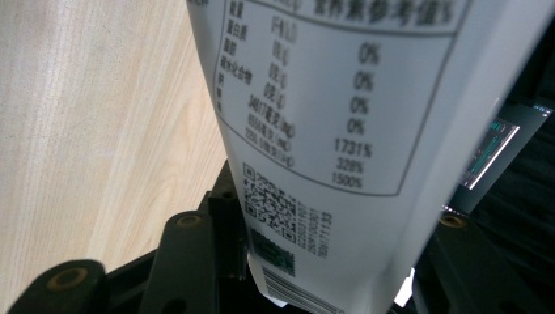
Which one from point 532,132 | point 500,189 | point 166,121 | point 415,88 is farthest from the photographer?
point 500,189

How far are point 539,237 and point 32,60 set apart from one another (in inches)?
83.05

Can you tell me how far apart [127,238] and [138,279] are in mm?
240

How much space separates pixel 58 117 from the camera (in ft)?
0.55

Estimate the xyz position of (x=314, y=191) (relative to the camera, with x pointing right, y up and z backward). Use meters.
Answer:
(0.008, -0.007, -0.059)

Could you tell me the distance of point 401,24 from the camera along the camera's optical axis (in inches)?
1.48

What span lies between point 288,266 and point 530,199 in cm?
192.7

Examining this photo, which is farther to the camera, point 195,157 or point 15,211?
point 195,157

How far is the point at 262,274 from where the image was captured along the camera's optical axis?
0.292 feet

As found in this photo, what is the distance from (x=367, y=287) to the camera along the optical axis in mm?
72

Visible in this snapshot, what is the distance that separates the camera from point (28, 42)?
138 millimetres

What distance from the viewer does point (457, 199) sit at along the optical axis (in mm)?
1371

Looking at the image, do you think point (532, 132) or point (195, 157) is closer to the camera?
point (195, 157)

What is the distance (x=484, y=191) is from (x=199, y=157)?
145.0cm

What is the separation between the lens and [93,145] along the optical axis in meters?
0.20

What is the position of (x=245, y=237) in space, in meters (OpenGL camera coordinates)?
(-0.009, -0.024, -0.083)

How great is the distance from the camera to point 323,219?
0.204 ft

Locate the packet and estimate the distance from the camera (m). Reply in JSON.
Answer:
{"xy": [340, 98], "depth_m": 0.046}
